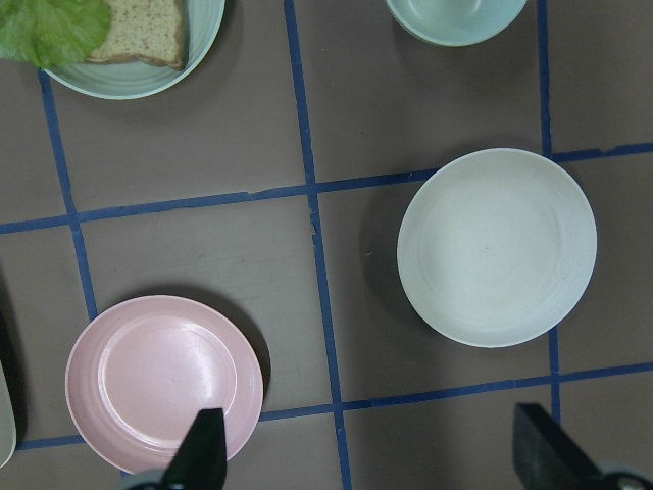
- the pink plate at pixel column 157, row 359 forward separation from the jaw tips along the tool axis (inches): 13.1
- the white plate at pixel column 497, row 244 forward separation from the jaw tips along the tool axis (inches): 13.3
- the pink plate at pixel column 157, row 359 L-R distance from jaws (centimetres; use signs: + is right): -19.8
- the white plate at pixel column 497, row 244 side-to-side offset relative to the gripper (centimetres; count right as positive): +16.0
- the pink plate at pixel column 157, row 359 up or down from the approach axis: down
